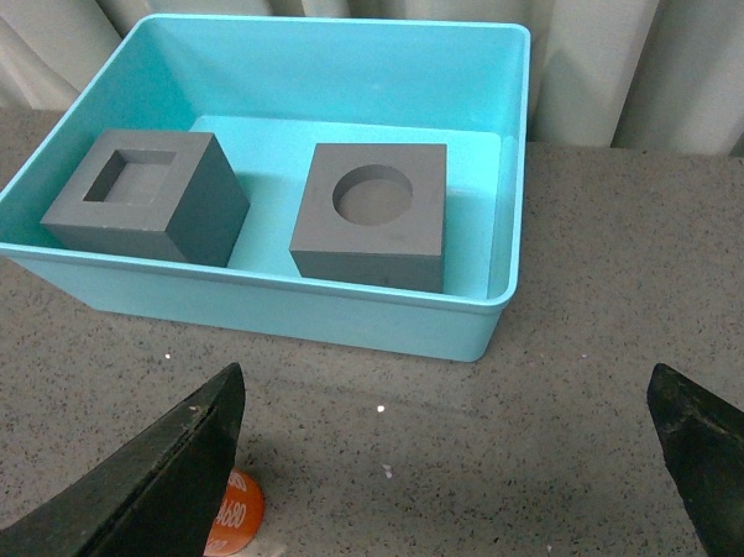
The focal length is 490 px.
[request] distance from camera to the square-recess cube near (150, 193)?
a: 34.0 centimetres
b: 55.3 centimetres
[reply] a
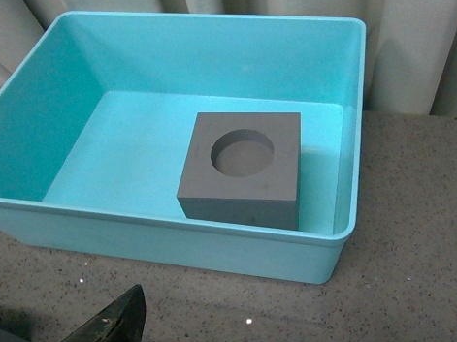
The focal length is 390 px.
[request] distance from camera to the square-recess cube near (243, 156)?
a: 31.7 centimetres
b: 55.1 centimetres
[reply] a
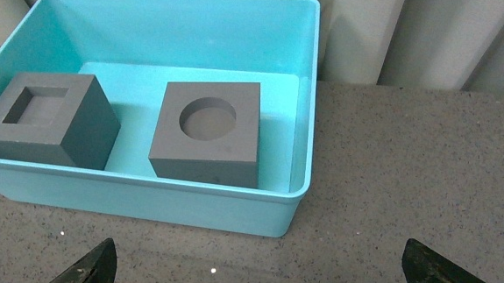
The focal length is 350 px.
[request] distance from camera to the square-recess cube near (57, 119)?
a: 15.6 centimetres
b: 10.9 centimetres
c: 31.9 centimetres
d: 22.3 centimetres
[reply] c
